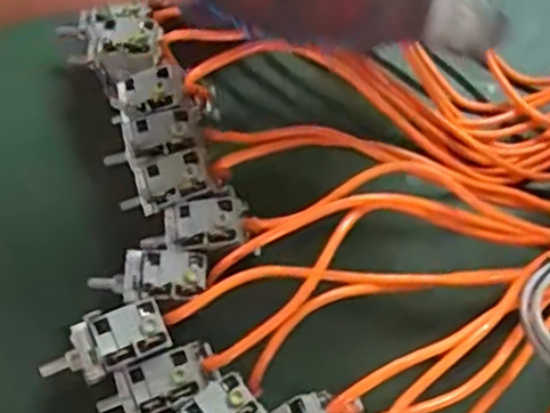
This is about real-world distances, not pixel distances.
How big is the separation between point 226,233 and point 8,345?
4.89 inches

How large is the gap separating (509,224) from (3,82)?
299mm

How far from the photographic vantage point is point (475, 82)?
1.400ft

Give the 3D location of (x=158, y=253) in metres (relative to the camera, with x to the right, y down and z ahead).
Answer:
(-0.055, 0.022, 0.343)

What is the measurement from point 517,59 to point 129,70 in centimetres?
23.2

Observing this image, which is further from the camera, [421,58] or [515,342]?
[421,58]

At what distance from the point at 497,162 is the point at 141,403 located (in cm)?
22.9

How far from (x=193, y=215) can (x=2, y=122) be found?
6.82 inches

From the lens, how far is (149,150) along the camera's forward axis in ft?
1.18

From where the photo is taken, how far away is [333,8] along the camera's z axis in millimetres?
296

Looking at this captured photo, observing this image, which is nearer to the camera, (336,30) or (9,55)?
(336,30)

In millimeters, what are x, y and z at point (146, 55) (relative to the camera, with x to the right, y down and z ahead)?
(-66, -78, 375)

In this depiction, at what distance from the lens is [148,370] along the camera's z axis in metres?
0.33

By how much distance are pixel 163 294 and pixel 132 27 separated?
0.15 metres

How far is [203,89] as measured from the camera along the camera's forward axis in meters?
0.39

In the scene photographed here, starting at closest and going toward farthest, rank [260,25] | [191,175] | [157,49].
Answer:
[260,25] < [191,175] < [157,49]

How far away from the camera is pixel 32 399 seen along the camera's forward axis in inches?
14.49

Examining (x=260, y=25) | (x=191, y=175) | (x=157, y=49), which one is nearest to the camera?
(x=260, y=25)

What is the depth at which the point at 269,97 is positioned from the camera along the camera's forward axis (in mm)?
434

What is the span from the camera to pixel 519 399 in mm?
367

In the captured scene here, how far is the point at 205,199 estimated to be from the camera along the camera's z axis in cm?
35.3

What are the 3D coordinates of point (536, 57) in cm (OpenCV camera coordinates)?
(16.3, -9.3, 44.5)

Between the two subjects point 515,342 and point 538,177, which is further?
point 538,177
